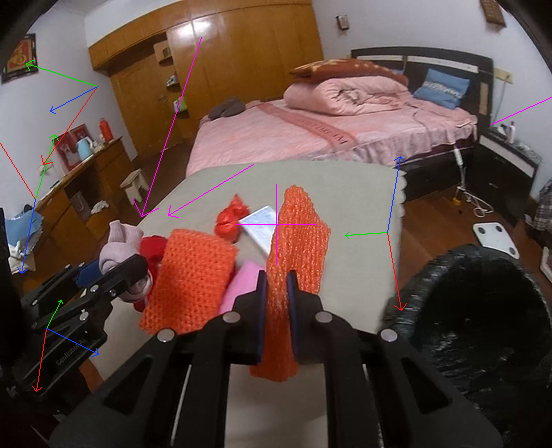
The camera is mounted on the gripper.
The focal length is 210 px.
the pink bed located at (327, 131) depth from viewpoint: 34.6 in
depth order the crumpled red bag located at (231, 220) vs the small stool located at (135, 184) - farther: the small stool
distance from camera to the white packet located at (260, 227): 12.5 in
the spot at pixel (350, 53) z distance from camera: 79.0 in
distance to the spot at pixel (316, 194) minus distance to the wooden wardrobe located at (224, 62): -76.2 in
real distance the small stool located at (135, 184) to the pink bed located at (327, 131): 73.3 in
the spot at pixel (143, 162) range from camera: 122.9 in
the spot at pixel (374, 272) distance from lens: 10.1 in
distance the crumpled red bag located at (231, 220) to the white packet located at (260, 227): 2.1 in
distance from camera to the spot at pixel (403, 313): 6.6 in
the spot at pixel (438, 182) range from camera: 40.4 in
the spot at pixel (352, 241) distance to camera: 12.0 in
